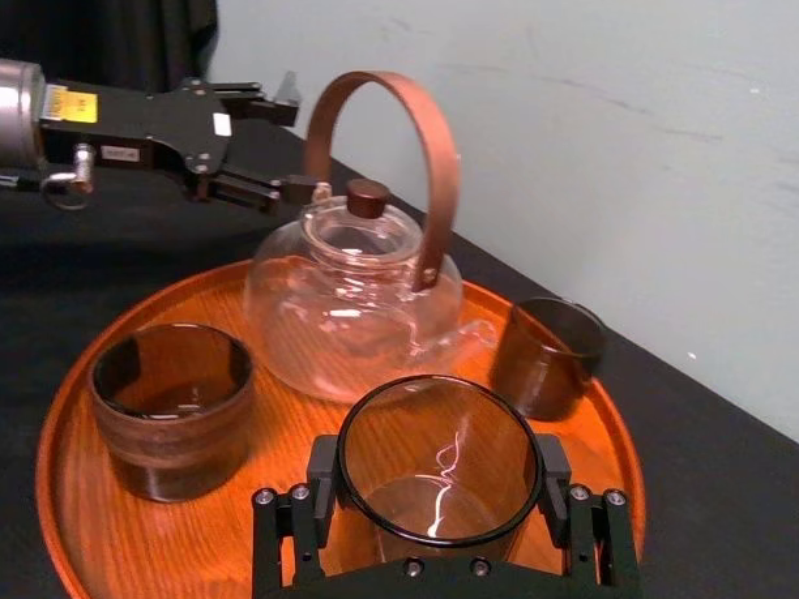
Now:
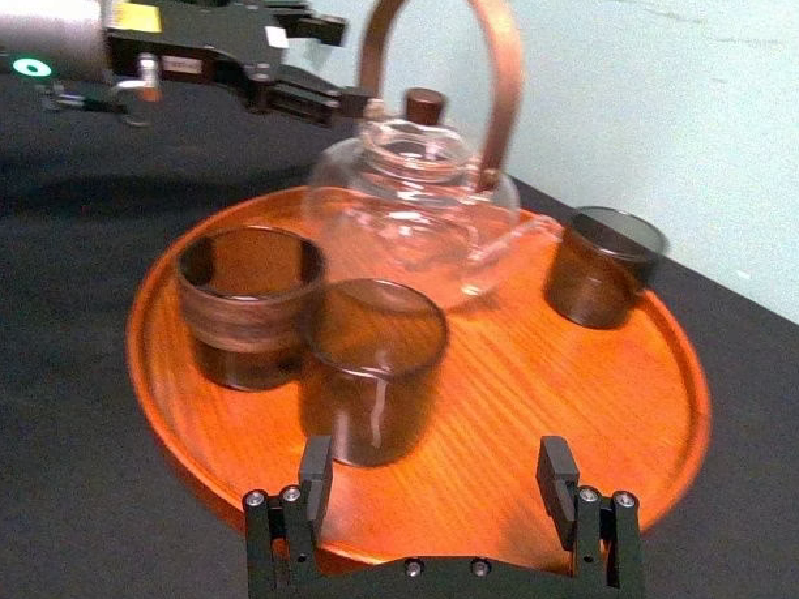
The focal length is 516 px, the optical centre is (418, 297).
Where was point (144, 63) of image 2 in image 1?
[79, 154]
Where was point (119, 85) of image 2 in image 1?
[51, 177]
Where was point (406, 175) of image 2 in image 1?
[347, 269]
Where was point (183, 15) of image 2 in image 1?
[124, 103]
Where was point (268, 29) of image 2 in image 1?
[214, 116]
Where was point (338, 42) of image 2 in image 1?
[291, 122]
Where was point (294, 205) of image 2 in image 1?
[241, 279]
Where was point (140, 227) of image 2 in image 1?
[77, 303]
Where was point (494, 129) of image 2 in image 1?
[432, 233]
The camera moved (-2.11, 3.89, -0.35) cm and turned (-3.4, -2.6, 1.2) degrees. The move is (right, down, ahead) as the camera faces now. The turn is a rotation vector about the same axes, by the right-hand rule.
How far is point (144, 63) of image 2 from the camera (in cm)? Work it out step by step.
In image 1: (79, 154)
Lens distortion: small
Without the rotation = (79, 154) rotated by (3.4, 2.6, -1.2) degrees = (103, 132)
Shift in y = 132 - 63 = 69 px
Pixels from centre = 132 - 297 = -165 px
Depth = (focal length * move down - pixels from centre * move ahead) / shift = (516 * 3.89 - (-165) * (-0.35)) / 69 = (2007.24 - 57.75) / 69 = 1949.49 / 69 = 28.3 cm
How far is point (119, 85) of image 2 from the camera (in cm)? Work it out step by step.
In image 1: (51, 177)
Lens distortion: small
Without the rotation = (51, 177) rotated by (3.4, 2.6, -1.2) degrees = (77, 156)
Shift in y = 156 - 85 = 71 px
Pixels from centre = 156 - 297 = -141 px
Depth = (focal length * move down - pixels from centre * move ahead) / shift = (516 * 3.89 - (-141) * (-0.35)) / 71 = (2007.24 - 49.35) / 71 = 1957.89 / 71 = 27.6 cm
